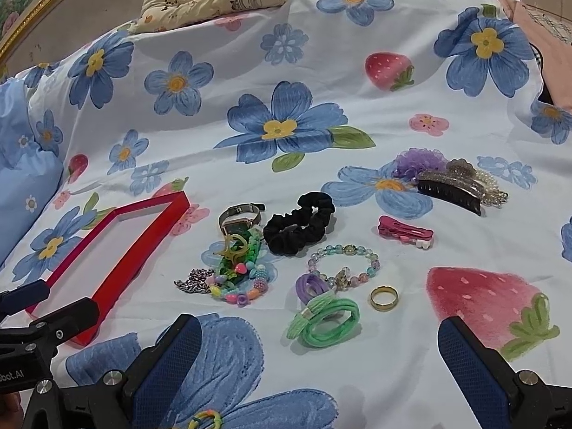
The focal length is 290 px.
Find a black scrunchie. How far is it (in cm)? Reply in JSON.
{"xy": [287, 235], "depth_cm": 30.0}
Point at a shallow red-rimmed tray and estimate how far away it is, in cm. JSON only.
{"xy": [111, 254], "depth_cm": 37.8}
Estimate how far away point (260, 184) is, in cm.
42.9
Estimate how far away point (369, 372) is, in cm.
17.6
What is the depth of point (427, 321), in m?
0.198
